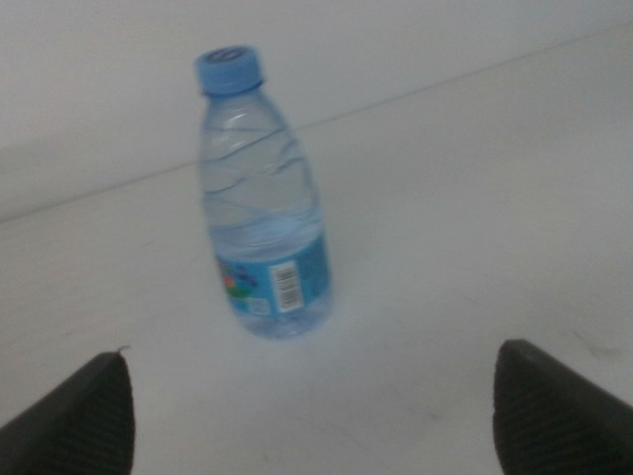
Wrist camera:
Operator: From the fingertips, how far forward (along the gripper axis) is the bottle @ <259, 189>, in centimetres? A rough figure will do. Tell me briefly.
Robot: Roughly 19 centimetres.
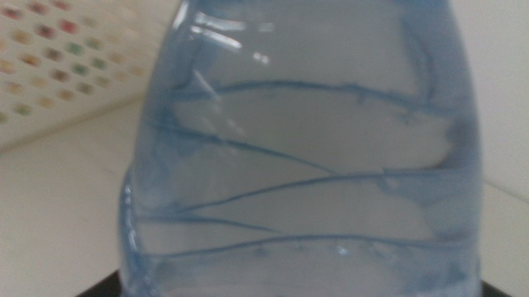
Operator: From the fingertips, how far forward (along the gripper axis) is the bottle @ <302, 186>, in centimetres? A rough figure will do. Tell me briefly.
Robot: Roughly 13 centimetres.
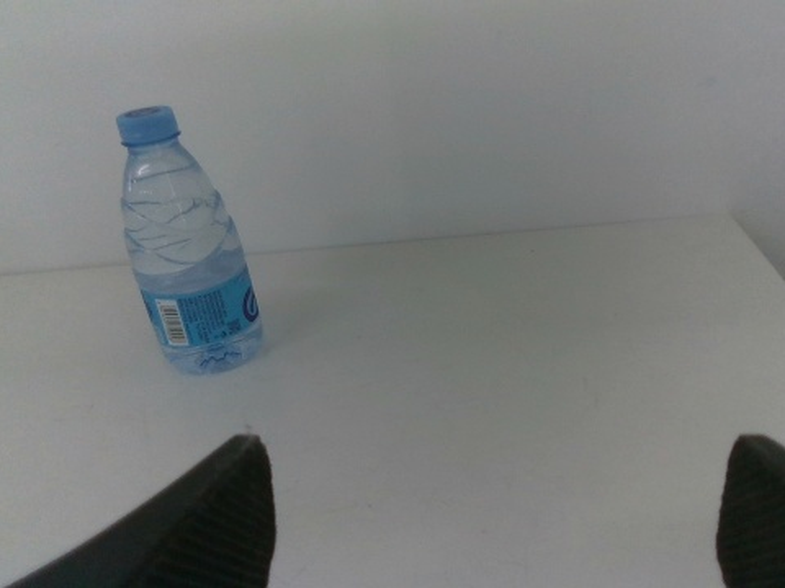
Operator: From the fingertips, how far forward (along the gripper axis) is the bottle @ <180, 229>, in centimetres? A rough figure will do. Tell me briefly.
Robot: Roughly 32 centimetres.
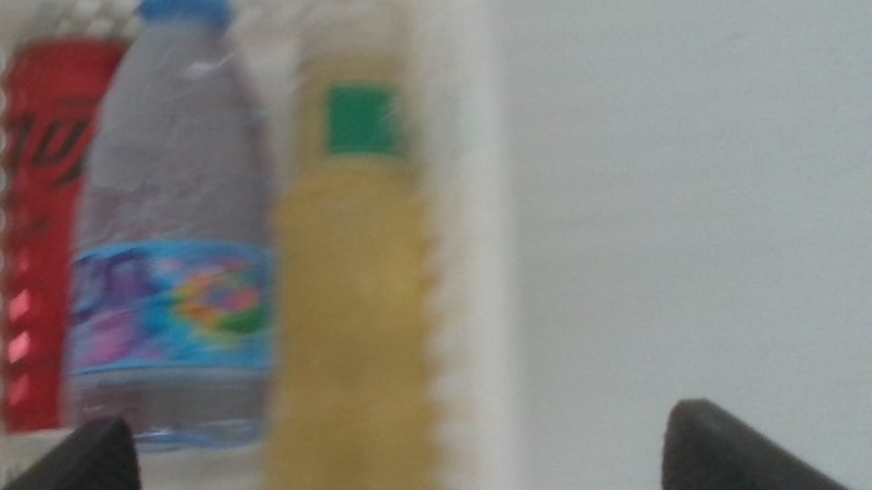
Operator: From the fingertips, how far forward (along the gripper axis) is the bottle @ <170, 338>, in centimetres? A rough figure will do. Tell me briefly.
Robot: Roughly 13 centimetres.
